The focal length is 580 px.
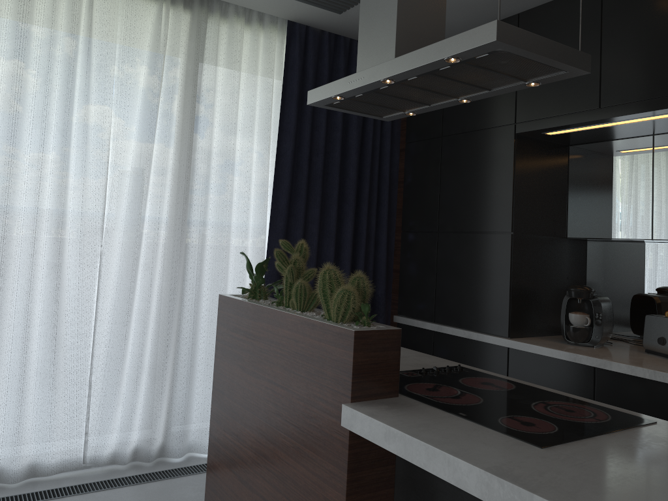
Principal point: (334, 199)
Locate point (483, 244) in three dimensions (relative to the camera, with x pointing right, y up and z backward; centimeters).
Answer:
(85, -26, -327)

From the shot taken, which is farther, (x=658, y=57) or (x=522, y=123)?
(x=522, y=123)

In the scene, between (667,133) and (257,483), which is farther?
(667,133)

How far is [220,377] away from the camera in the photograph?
7.97ft

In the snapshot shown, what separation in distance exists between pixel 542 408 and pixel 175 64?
2510 millimetres

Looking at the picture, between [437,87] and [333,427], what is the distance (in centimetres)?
122

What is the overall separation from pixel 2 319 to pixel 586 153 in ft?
10.4

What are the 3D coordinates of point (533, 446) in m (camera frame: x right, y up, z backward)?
(0.47, -0.58, -1.36)

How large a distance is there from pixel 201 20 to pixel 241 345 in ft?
6.24

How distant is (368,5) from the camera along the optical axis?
7.64ft

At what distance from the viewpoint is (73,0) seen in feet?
9.48

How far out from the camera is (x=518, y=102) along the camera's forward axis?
3.15 m

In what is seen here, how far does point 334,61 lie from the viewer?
148 inches

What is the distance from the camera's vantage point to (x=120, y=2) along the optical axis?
3074 millimetres

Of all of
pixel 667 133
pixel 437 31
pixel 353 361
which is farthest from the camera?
pixel 667 133

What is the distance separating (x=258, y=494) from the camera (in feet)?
6.75

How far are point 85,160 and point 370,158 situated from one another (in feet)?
5.71

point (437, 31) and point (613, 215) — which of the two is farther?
point (613, 215)

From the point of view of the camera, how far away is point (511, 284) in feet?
10.2

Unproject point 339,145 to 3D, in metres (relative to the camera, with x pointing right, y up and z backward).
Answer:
(0.04, 0.34, -3.67)

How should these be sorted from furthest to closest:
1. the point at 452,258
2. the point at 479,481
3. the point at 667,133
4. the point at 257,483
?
1. the point at 452,258
2. the point at 667,133
3. the point at 257,483
4. the point at 479,481

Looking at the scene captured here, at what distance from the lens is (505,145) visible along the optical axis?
320 centimetres

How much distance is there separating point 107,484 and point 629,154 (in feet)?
10.3
